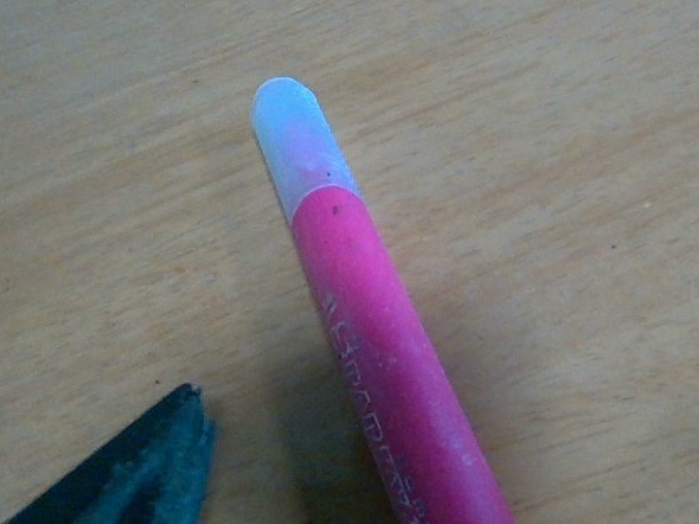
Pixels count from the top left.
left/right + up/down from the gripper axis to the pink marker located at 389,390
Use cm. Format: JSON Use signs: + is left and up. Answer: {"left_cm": 1.1, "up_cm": 0.5}
